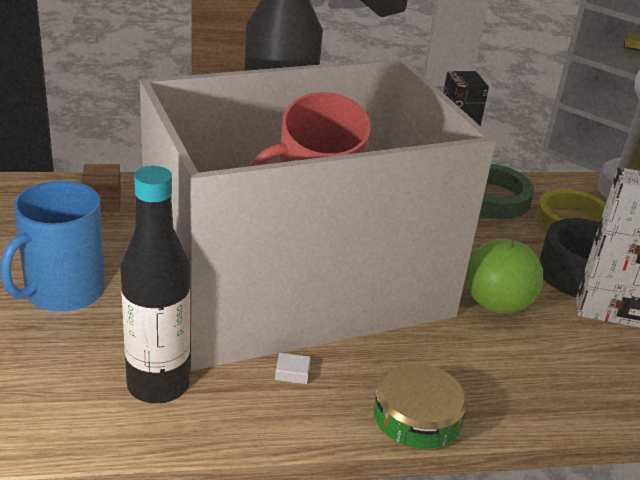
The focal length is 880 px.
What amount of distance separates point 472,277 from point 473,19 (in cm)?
225.7

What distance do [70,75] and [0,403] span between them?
2.36 m

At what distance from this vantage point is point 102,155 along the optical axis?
2.56 metres

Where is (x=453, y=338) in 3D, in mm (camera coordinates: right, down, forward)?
(143, 105, 940)

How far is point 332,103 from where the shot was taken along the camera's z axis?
2.788 feet

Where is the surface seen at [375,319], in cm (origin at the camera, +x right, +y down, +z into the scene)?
(5.8, 8.3, 92.4)

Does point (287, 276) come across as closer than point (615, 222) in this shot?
Yes

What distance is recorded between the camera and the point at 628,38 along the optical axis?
2692 millimetres

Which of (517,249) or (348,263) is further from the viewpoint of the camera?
(517,249)

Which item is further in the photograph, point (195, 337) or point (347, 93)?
point (347, 93)

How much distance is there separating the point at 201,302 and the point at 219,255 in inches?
2.11

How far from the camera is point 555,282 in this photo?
3.368ft

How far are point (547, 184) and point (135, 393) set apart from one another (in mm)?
676

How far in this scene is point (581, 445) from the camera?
828mm

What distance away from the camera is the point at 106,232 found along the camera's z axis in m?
1.05

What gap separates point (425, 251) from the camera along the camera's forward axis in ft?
2.94

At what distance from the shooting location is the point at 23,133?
218.3cm
